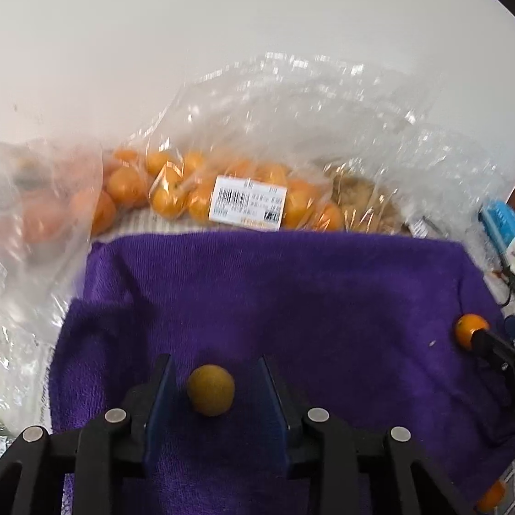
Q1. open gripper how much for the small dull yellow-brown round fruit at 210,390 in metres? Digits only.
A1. 0.024

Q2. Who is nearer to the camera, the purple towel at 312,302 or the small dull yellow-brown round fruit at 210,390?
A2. small dull yellow-brown round fruit

